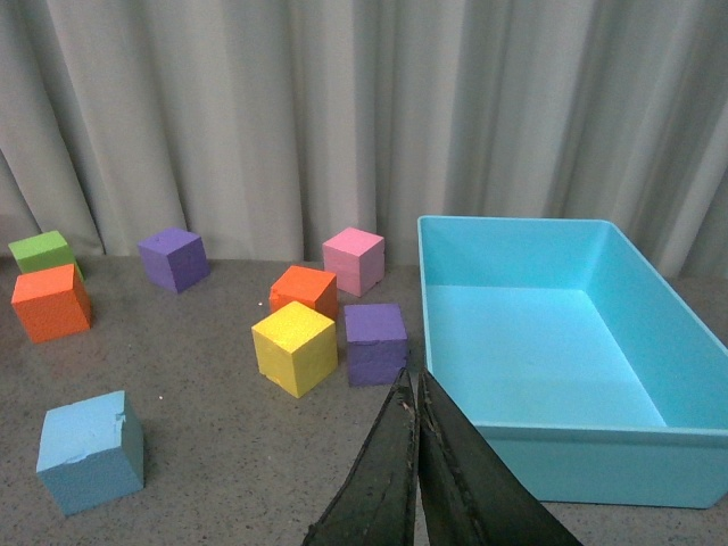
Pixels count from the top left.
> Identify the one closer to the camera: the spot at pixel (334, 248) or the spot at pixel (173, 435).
the spot at pixel (173, 435)
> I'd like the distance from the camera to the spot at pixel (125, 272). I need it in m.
0.652m
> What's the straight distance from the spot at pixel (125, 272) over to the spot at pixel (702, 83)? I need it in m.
0.807m
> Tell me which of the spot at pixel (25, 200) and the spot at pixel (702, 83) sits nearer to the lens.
the spot at pixel (702, 83)
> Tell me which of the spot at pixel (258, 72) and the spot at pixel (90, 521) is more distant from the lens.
the spot at pixel (258, 72)
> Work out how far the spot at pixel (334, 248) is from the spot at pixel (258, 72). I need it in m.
0.233m
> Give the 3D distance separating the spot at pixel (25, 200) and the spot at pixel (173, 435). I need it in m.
0.481m
